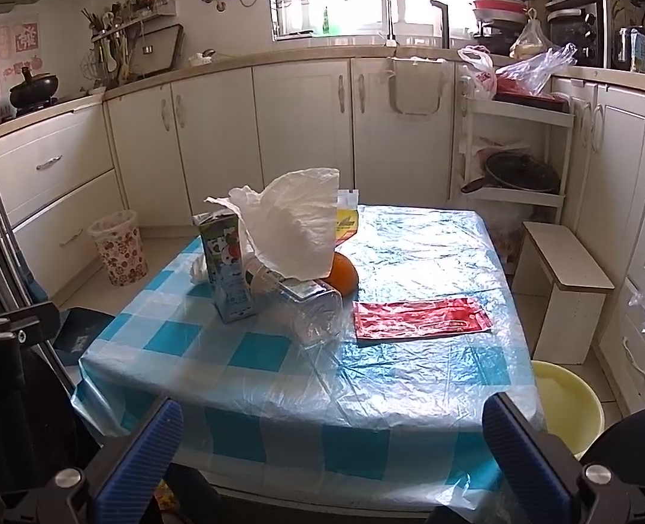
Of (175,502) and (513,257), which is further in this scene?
(513,257)

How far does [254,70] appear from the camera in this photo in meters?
1.207

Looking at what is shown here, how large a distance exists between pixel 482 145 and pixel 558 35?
761mm

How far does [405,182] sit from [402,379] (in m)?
1.115

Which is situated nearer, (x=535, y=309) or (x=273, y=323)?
(x=273, y=323)

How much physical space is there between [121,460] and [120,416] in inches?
12.40

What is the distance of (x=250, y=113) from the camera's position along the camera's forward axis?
129.0 centimetres

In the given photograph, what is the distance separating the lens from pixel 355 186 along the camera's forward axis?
1.362 m

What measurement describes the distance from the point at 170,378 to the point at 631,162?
3.276 feet

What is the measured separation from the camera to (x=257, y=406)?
288 mm

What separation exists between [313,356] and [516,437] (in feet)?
0.900

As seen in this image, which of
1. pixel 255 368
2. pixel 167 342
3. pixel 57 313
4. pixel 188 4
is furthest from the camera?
pixel 188 4

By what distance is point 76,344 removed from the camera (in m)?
0.997

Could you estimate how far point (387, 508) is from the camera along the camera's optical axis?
0.239m

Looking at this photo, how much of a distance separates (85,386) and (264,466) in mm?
217

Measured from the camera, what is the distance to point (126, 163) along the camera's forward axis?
4.721ft

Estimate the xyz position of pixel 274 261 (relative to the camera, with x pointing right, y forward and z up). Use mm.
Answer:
(-49, 377, 1)

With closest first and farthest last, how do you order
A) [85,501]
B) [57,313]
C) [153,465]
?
1. [85,501]
2. [153,465]
3. [57,313]

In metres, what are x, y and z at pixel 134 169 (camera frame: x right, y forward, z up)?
(-0.833, 1.451, 0.426)

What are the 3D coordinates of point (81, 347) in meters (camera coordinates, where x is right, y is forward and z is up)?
(-0.789, 0.985, -0.257)

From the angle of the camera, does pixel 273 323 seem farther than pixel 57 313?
Yes

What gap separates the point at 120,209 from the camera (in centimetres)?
150.3

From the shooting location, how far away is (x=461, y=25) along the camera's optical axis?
142.0cm
